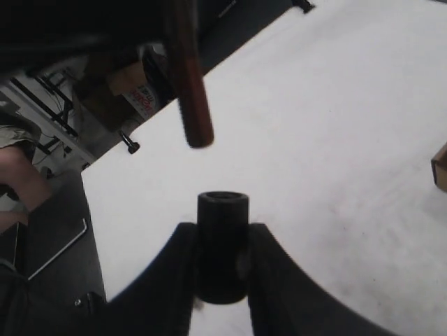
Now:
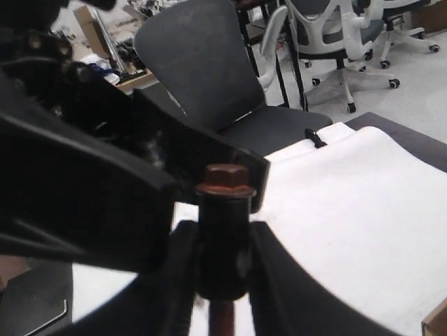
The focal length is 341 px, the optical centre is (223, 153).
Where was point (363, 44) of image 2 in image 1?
out of view
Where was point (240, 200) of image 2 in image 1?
moved
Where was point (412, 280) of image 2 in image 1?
[420, 124]
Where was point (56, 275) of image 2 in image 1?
[70, 199]
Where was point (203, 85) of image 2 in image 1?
out of view
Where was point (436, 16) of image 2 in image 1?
out of view
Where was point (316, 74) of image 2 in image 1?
out of view
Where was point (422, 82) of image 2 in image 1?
out of view
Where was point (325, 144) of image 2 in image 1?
[316, 8]
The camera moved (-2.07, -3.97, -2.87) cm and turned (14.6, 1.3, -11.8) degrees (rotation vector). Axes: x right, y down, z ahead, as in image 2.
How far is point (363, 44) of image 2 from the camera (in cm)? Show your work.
Same point in image 1: out of view, so can't triangulate
Depth by eye: about 213.2 cm
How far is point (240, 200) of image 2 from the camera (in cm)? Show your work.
Same point in image 1: it moved, so can't triangulate
Depth by eye: about 10.6 cm
